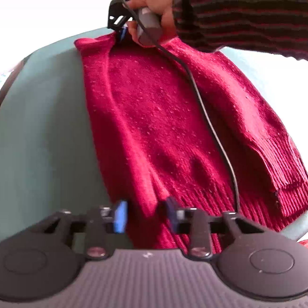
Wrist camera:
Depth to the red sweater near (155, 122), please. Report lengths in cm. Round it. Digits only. 22
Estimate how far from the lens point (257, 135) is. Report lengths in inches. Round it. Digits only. 7
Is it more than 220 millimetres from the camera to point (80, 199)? No
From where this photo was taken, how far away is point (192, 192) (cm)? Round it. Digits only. 17
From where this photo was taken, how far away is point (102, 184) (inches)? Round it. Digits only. 7
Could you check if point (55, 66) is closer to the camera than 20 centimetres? No
